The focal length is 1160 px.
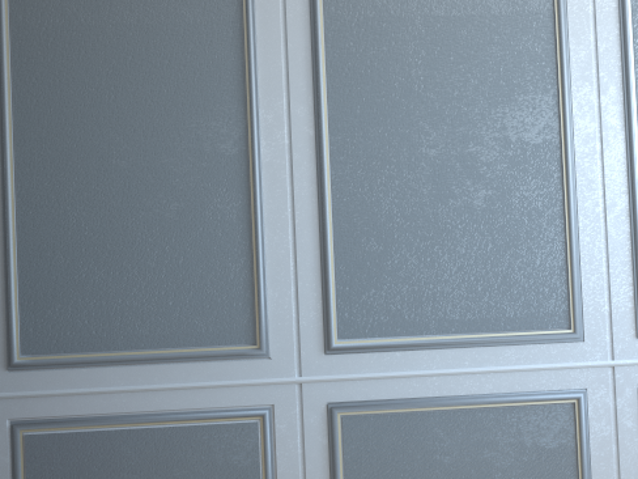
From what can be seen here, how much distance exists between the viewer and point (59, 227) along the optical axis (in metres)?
3.76

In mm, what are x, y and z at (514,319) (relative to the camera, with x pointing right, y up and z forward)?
(641, -264, 3767)

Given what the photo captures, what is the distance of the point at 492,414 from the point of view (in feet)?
12.3

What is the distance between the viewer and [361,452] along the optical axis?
3746 millimetres

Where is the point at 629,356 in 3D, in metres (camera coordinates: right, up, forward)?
(1.02, -0.39, 3.77)

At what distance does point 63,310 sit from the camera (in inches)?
148

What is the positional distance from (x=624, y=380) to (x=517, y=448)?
0.42 metres

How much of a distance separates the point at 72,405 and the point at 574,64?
197cm

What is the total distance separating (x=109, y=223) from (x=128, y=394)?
55cm

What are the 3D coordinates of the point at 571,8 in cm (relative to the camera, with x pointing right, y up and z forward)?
(84, 77, 381)

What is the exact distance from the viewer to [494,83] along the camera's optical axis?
3792 mm

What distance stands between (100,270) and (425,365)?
1.09 m

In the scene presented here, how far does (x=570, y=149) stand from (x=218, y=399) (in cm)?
140

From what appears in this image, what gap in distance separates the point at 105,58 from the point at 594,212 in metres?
1.67

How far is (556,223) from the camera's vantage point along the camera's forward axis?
149 inches

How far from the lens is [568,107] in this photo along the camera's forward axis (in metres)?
3.78

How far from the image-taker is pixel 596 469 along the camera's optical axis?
148 inches

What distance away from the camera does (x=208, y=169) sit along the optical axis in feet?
12.4
